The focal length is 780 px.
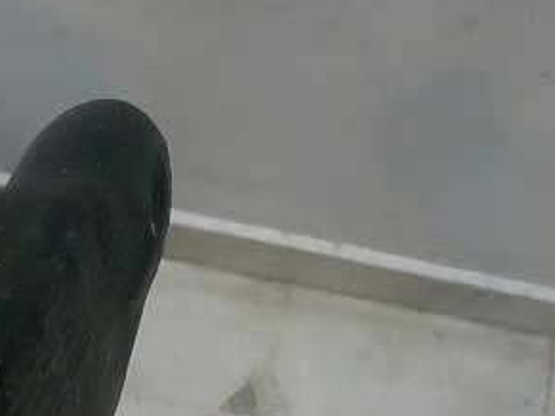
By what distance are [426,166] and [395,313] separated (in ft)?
0.85

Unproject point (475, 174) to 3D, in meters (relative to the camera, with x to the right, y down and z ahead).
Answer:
(0.212, -0.035, 0.813)

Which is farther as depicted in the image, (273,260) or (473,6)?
(273,260)

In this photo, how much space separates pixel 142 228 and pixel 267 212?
817 millimetres

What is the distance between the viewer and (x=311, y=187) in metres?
0.86

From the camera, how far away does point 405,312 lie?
100.6cm

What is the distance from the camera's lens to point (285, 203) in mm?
892

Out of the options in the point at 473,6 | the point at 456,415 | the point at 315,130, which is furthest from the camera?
the point at 456,415

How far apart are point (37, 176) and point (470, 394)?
0.95 m

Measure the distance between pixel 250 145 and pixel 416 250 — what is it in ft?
0.83

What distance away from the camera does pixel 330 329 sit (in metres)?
0.97

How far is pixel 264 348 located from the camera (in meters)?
0.94

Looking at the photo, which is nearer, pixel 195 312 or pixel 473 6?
pixel 473 6

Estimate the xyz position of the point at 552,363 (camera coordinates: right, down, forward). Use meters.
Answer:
(0.359, 0.203, 1.007)

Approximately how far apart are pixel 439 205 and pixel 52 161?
31.59 inches

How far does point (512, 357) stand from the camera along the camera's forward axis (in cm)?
100.1

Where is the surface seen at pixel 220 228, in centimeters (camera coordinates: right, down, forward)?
(-6.4, 2.2, 92.9)

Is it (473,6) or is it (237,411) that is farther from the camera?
(237,411)

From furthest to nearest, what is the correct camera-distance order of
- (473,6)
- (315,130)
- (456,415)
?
(456,415) → (315,130) → (473,6)

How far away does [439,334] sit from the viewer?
1.00 metres

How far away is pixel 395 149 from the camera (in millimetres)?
801

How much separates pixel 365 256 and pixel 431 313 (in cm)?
14.0

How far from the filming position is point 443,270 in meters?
0.95
